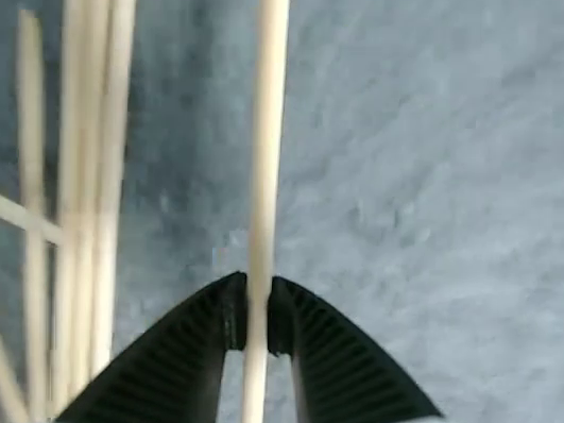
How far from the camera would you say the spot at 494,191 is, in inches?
5.7 in.

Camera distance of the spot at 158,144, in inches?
5.7 in.

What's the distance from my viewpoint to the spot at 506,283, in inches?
6.0 in.

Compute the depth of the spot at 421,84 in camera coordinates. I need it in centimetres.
13.6 cm.

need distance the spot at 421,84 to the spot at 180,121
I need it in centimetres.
7.1 cm.

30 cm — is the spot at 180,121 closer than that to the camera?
Yes.

